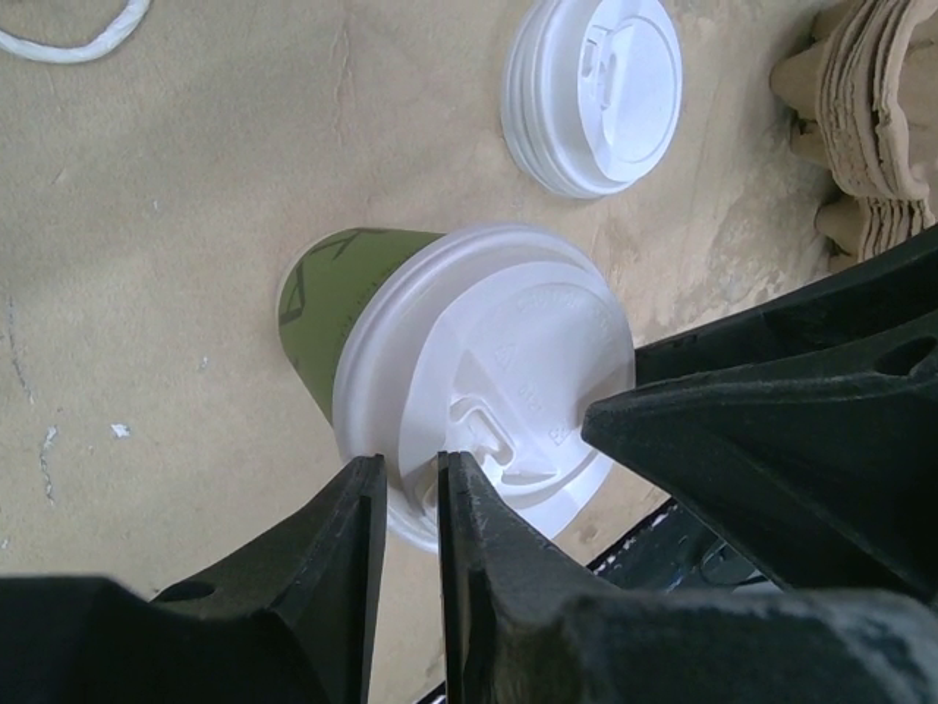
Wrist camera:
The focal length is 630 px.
Input: whats the distance gripper tips -> the white lid @ (594, 65)
(a) 18.3 cm
(b) 39.7 cm
Output: a
